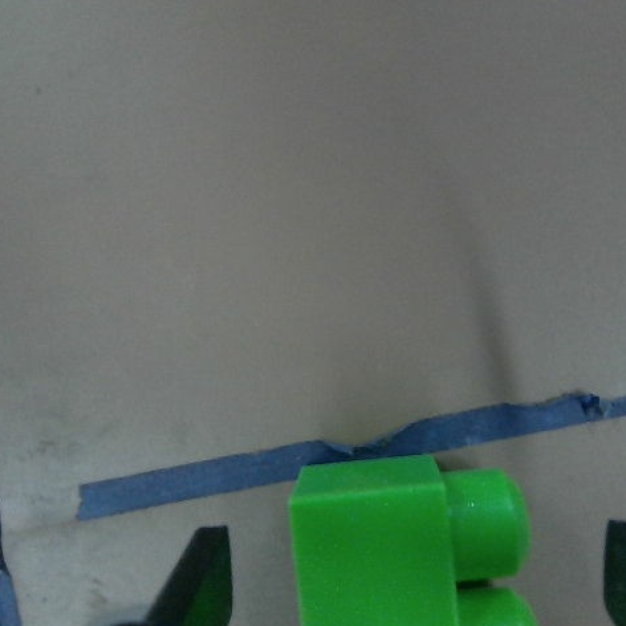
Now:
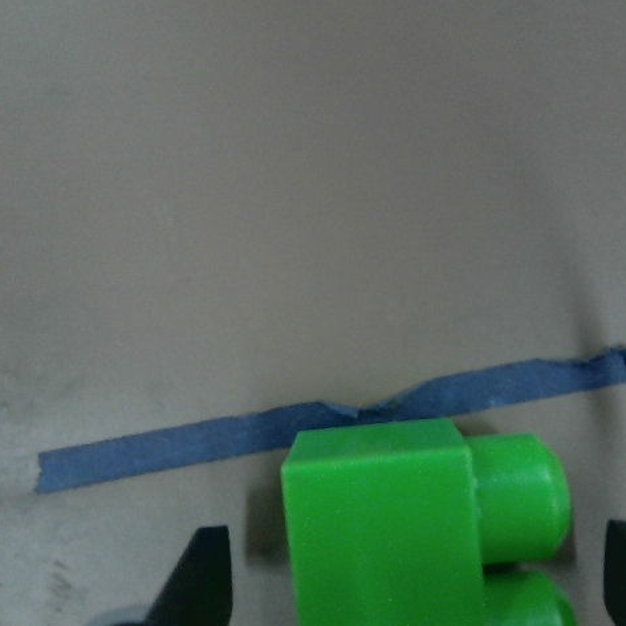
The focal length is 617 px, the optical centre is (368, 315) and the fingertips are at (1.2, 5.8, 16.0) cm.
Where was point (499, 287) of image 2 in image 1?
[472, 342]
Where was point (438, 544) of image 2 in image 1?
[418, 564]
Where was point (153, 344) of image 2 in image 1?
[177, 391]
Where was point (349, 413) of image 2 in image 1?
[345, 450]
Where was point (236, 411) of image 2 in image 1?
[248, 449]
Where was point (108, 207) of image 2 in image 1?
[137, 275]
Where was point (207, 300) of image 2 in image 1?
[223, 354]
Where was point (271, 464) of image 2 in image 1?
[279, 495]
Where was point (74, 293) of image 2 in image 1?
[110, 348]
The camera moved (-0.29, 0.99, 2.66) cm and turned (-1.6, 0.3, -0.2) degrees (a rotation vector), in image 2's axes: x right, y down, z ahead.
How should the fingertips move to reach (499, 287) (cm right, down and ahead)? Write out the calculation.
Same point in image 1: (472, 342)
Lens distortion: small
With the camera's turn undone = (472, 342) rotated by (1.6, -0.3, 0.2) degrees = (469, 325)
Disparity in y = 325 - 287 = 38 px
Pixels from centre = 325 - 315 = 10 px
Depth = (focal length * move down - pixels from centre * move ahead) / disparity = (617 * 0.99 - 10 * 2.66) / 38 = (610.83 - 26.6) / 38 = 584.23 / 38 = 15.4 cm
Right of the camera = (x - centre x) * depth / focal length = (499 - 368) * 15.4 / 617 = 3.3 cm
Down from the camera = (y - centre y) * depth / focal length = (287 - 315) * 15.4 / 617 = -0.7 cm
From the fingertips = (right, down, depth) - fingertips = (3.3, -0.7, 15.4) - (1.2, 5.8, 16.0) = (2.1, -6.5, -0.6) cm
Between the fingers? no
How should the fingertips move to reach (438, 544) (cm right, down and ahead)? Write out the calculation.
Same point in image 1: (418, 564)
Lens distortion: small
With the camera's turn undone = (418, 564) rotated by (1.6, -0.3, 0.2) degrees = (413, 544)
Disparity in x = 413 - 438 = -25 px
Pixels from centre = 413 - 368 = 45 px
Depth = (focal length * move right - pixels from centre * move ahead) / disparity = (617 * (-0.29) - 45 * 2.66) / (-25) = (-178.93 - 119.7) / (-25) = -298.63 / (-25) = 11.9 cm
Right of the camera = (x - centre x) * depth / focal length = (438 - 368) * 11.9 / 617 = 1.4 cm
Down from the camera = (y - centre y) * depth / focal length = (544 - 315) * 11.9 / 617 = 4.4 cm
From the fingertips = (right, down, depth) - fingertips = (1.4, 4.4, 11.9) - (1.2, 5.8, 16.0) = (0.2, -1.4, -4.1) cm
Between the fingers? maybe
